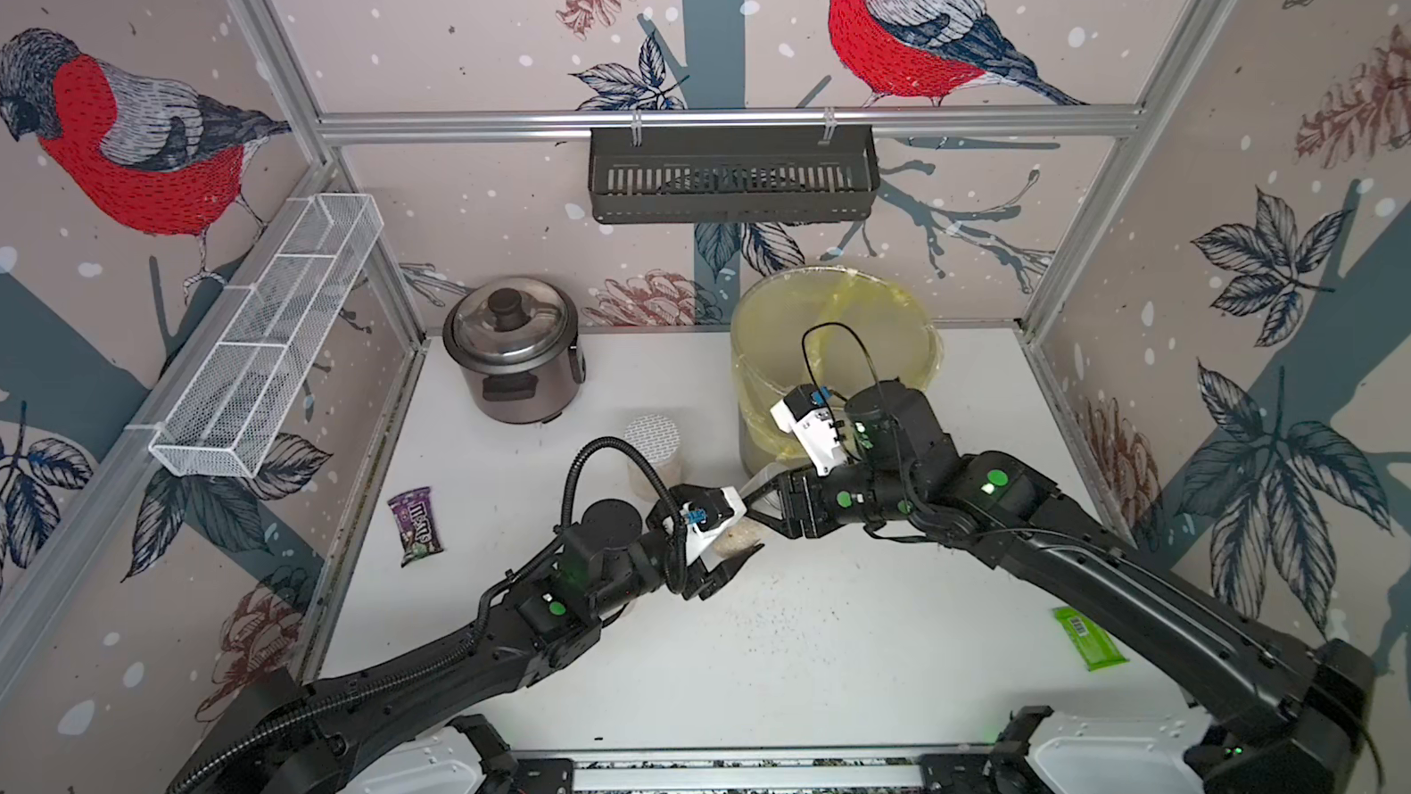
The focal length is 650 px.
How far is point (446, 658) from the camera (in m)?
0.515
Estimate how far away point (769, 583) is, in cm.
91.7
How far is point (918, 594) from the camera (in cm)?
91.2
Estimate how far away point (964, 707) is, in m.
0.814
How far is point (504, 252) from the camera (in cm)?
115.3
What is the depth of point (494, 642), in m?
0.549
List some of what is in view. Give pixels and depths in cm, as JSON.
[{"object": "clear plastic jar lid", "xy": [901, 602], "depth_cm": 89.9}, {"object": "silver rice cooker", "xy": [514, 340], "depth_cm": 98.2}, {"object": "black hanging wire basket", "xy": [639, 177], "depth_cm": 95.6}, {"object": "white wire mesh shelf", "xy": [334, 227], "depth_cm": 95.1}, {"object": "purple M&M's candy packet", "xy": [413, 510], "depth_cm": 97.7}]
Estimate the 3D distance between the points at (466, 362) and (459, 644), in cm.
52.7
